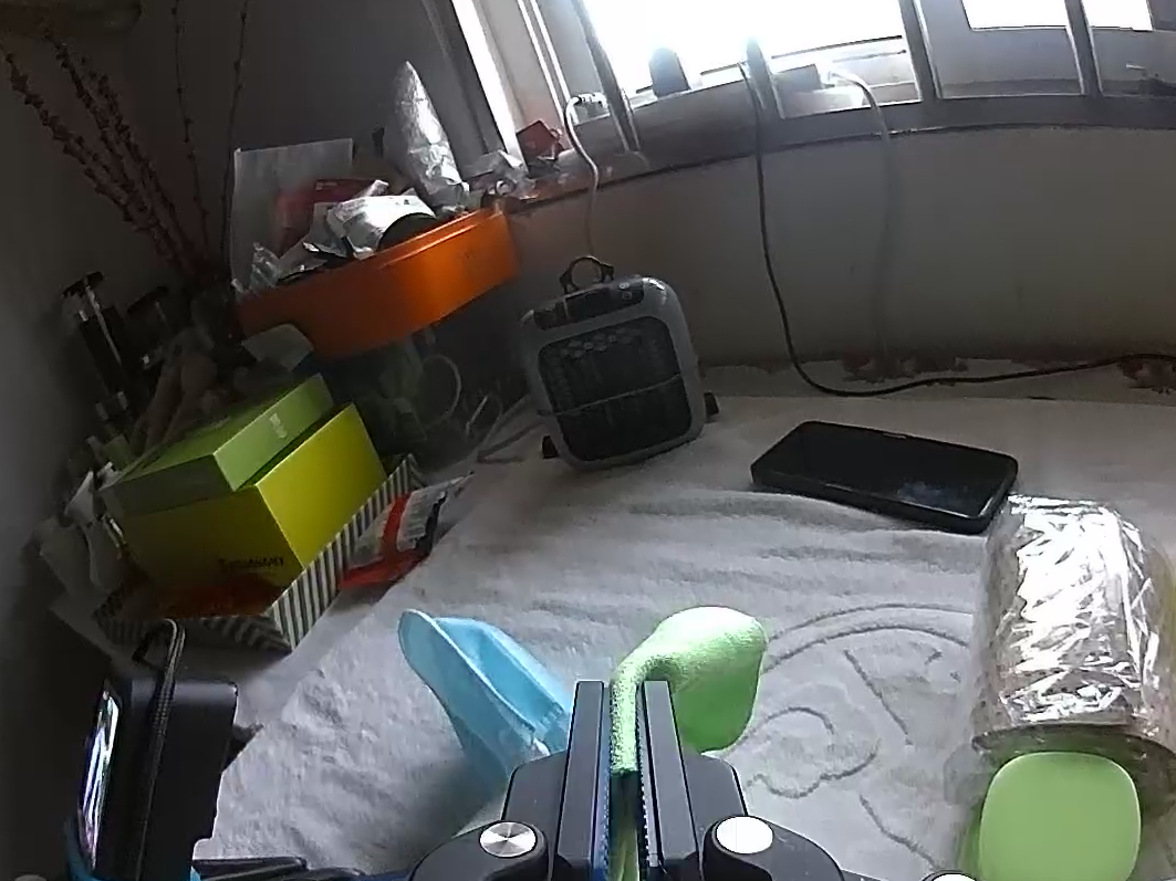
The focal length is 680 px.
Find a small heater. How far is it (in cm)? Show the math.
Pixel: (607, 356)
Endpoints: (585, 288), (639, 460)
Apparent size = √((639 - 585)² + (460 - 288)²) = 180 px
Real size ≈ 13.1 cm
Distance from the camera = focal length · real size / apparent size = 680 · 13.1 / 180 = 49.5 cm
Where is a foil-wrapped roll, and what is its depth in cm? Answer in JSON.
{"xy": [1081, 640], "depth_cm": 17.5}
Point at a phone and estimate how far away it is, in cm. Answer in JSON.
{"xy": [927, 481], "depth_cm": 36.6}
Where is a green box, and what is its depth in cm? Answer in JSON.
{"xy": [220, 455], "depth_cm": 46.1}
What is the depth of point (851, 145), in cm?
46.6
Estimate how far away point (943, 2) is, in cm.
40.3
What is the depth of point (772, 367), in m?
0.591
